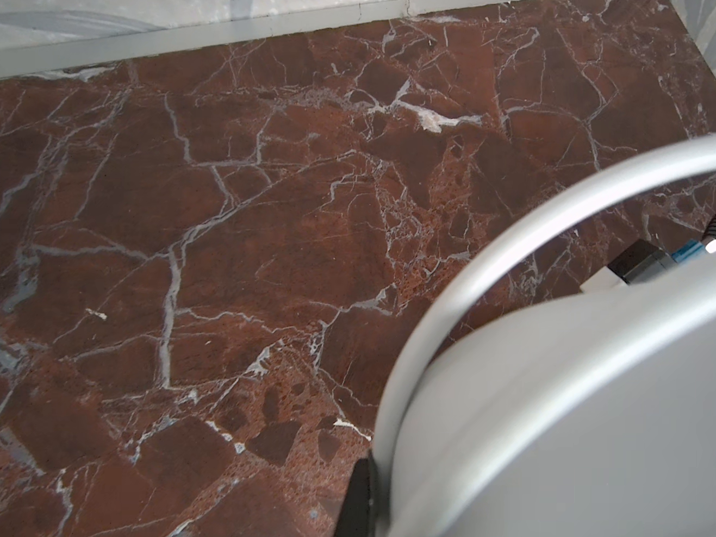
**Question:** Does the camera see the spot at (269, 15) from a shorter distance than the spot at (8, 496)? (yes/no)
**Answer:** No

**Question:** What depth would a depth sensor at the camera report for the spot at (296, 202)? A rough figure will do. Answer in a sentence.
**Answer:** By my estimate, the spot at (296, 202) is 28 cm from the camera.

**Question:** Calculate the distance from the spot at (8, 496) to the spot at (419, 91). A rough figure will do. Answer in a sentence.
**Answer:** The distance of the spot at (8, 496) from the spot at (419, 91) is about 37 cm.

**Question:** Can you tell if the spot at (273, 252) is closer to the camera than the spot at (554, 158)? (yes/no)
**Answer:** Yes

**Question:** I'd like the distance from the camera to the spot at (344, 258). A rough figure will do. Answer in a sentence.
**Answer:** In this image, the depth of the spot at (344, 258) is roughly 27 cm.

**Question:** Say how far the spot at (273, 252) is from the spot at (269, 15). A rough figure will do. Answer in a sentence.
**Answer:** The spot at (269, 15) lies at a distance from the spot at (273, 252) of about 21 cm.

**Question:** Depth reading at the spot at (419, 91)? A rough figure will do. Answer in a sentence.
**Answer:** Measured from the camera, the spot at (419, 91) is 33 cm away.

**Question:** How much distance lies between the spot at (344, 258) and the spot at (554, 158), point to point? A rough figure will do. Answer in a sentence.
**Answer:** The spot at (344, 258) and the spot at (554, 158) are 23 cm apart.

